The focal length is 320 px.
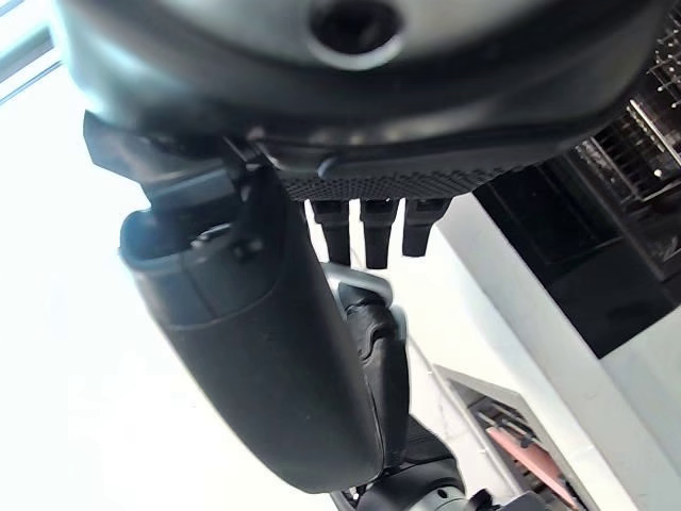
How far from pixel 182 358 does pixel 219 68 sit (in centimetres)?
4.8

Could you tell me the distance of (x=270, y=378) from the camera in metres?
0.063

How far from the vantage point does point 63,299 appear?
30.39 inches

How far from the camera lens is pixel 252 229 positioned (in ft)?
0.179

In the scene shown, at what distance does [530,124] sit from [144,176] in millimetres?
60

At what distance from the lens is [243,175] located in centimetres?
5.4

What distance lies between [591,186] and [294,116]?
37.2 cm

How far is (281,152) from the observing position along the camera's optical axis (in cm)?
5.1

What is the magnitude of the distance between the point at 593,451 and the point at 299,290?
0.276m

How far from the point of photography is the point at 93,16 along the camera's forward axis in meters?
0.037

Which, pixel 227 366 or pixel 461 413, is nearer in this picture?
pixel 227 366

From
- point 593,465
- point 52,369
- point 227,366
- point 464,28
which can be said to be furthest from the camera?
point 52,369

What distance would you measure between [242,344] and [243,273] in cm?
1.4

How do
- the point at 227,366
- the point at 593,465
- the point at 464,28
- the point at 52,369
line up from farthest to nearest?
the point at 52,369, the point at 593,465, the point at 227,366, the point at 464,28

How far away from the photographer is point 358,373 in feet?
0.264

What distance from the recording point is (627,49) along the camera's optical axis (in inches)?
1.65

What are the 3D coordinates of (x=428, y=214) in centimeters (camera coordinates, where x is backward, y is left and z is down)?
(-14.4, -4.0, -2.4)

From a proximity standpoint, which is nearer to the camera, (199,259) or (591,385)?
(199,259)

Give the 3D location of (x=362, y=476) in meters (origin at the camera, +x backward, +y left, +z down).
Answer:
(-0.090, -0.006, 0.059)

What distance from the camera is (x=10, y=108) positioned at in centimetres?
85.6

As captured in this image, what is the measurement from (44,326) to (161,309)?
3.247ft

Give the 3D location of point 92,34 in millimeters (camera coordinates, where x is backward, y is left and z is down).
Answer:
(-38, 30, -28)

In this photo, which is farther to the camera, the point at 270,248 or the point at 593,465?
the point at 593,465
